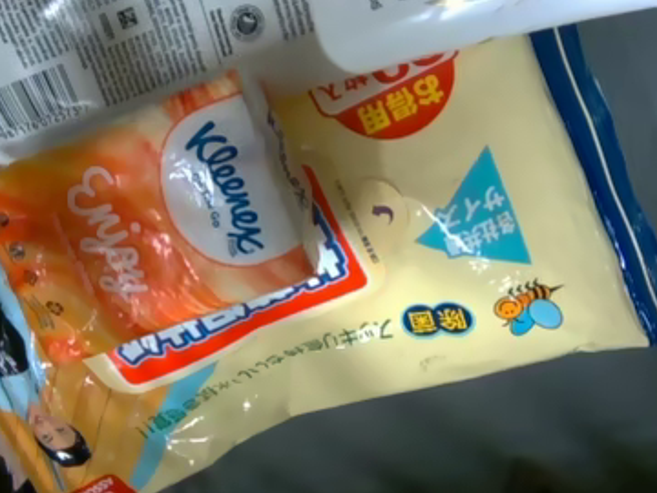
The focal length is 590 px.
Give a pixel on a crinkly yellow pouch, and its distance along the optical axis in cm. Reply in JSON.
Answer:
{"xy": [482, 262], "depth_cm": 16.8}

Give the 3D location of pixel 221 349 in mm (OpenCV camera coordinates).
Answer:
(-34, 32, 182)

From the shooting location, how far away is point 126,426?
0.625ft

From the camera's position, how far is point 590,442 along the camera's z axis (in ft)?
0.718

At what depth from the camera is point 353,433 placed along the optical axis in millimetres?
226

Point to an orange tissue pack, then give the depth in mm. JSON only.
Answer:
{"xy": [170, 223], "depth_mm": 132}

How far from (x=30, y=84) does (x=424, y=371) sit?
14.0 centimetres

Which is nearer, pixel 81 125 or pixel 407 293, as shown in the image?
pixel 81 125

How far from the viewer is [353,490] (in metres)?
0.233

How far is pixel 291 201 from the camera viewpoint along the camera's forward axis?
13.7 centimetres

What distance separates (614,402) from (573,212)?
0.087 m

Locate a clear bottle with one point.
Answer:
(115,41)

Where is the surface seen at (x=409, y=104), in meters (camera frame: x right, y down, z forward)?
(0.020, -0.036, 0.158)

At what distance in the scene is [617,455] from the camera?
0.718 ft

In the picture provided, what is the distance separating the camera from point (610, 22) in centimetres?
17.8

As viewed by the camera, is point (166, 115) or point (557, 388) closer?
point (166, 115)

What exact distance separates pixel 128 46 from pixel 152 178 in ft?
0.129

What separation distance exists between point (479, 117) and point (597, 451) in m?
0.135

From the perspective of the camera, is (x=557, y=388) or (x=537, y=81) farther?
(x=557, y=388)

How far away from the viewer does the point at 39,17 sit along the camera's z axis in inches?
5.49
